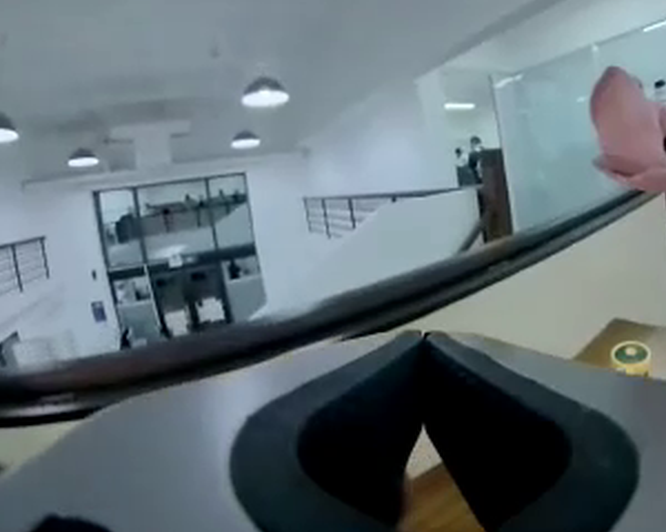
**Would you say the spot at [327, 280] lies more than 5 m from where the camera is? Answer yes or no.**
no

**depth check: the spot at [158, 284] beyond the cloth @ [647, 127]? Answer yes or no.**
yes

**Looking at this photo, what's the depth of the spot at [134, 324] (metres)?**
approx. 6.50 m

